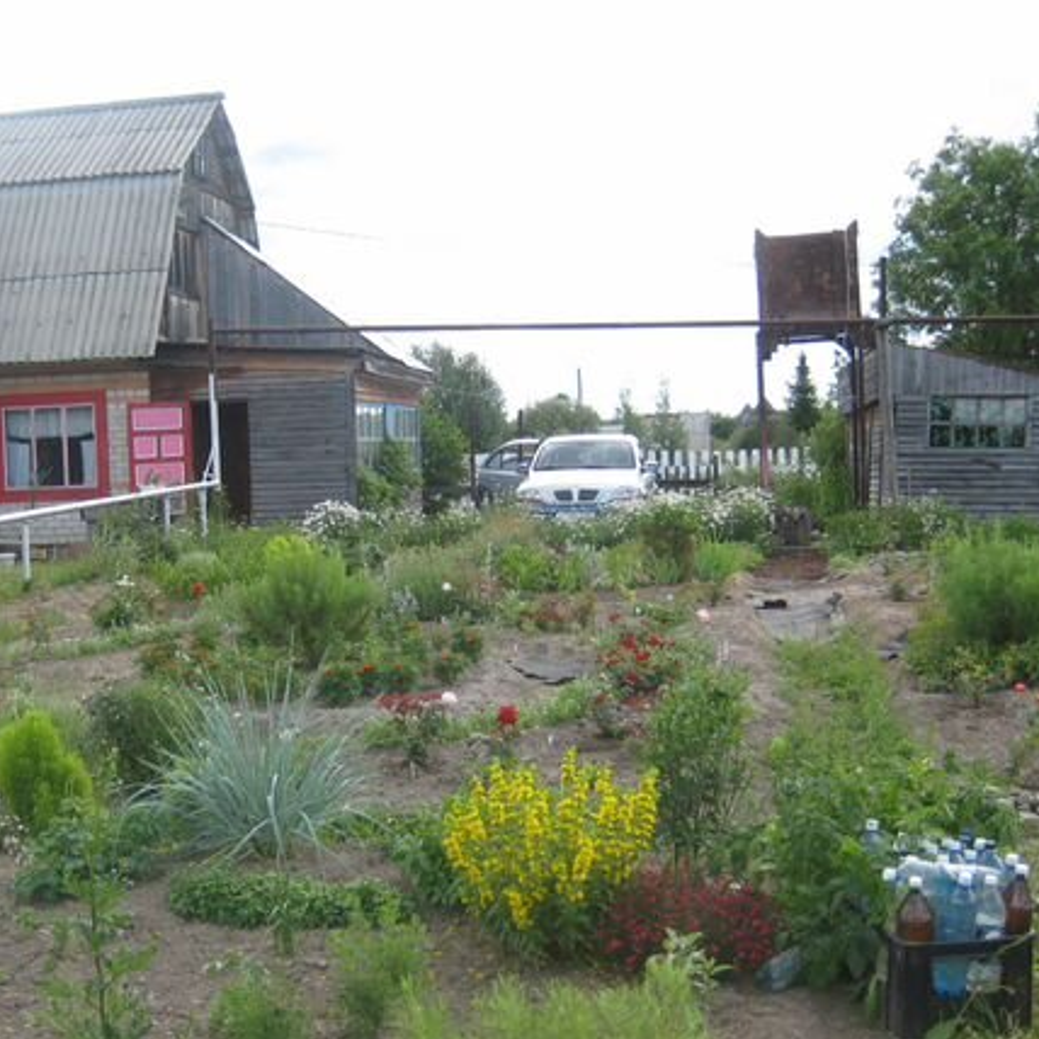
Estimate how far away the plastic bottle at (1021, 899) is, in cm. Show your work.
Edges: (1017, 863), (1020, 935)
Real size ~ 19.0 cm
Size in pixels = sqrt((1020 - 1017)**2 + (935 - 863)**2) = 72 px
Focal length ~ 1600 px
Distance from the camera = focal length * real size / size in pixels = 1600 * 19.0 / 72 = 422.2 cm
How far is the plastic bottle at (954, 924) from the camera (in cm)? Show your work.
Edges: (957, 864), (952, 999)
Real size ~ 35.9 cm
Size in pixels = sqrt((957 - 952)**2 + (999 - 864)**2) = 135 px
Distance from the camera = focal length * real size / size in pixels = 1600 * 35.9 / 135 = 425.5 cm
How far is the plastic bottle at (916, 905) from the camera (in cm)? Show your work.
Edges: (914, 876), (914, 943)
Real size ~ 17.6 cm
Size in pixels = 943 - 876 = 67 px
Distance from the camera = focal length * real size / size in pixels = 1600 * 17.6 / 67 = 420.3 cm
